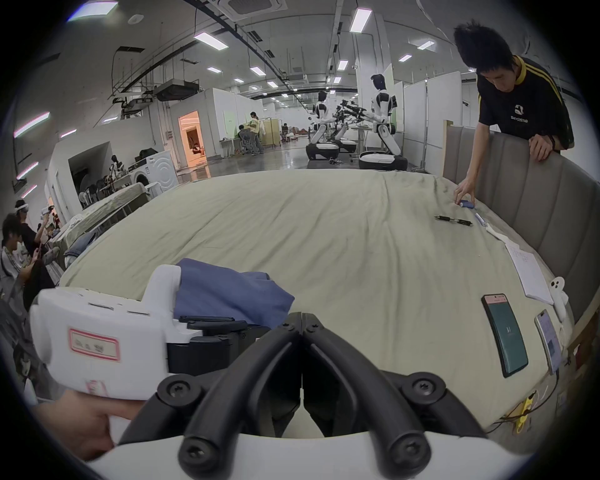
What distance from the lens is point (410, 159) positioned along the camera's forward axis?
309.4 cm

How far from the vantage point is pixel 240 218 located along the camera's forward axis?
0.510 metres

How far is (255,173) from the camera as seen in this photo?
1040 mm

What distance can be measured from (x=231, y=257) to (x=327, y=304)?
0.225 meters

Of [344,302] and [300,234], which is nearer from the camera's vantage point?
[344,302]

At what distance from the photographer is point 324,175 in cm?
85.4

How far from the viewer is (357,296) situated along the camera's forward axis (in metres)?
0.261

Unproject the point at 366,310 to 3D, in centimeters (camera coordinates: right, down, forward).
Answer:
(9.7, 10.3, 23.8)

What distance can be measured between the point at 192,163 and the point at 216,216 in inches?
317.24

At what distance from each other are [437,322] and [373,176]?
31.13 inches

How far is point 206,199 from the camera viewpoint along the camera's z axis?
711 millimetres

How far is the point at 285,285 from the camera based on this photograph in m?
0.292

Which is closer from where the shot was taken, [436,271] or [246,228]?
[436,271]

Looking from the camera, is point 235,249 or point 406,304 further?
point 235,249

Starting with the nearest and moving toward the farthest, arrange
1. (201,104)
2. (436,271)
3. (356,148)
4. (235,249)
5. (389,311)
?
(389,311), (436,271), (235,249), (356,148), (201,104)

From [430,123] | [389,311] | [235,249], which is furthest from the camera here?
[430,123]

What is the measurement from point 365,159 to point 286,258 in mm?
2436

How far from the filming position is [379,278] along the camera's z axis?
28.5cm

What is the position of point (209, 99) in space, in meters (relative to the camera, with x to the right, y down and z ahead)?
(-3.533, -5.531, 4.920)

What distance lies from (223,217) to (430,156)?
3.401m

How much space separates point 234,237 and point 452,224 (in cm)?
62.5

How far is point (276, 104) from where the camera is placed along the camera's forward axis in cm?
614.4

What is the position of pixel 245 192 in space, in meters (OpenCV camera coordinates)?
(-0.237, -0.208, 0.731)
